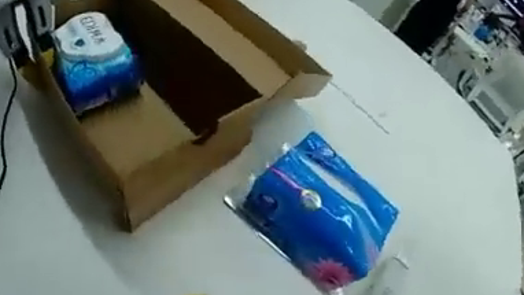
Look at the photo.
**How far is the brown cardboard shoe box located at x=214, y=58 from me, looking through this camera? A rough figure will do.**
Approx. 26 centimetres

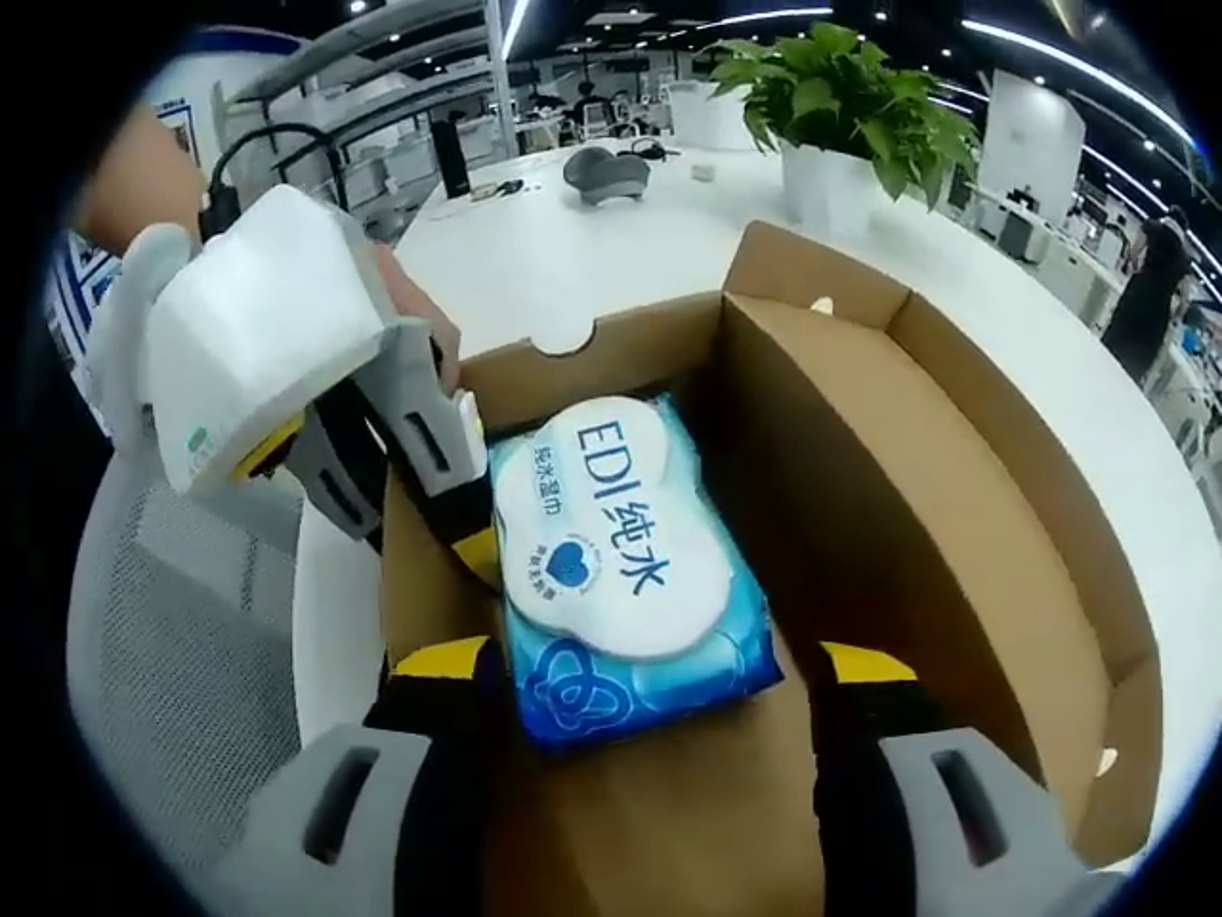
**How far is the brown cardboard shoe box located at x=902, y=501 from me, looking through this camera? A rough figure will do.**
Approx. 10 centimetres

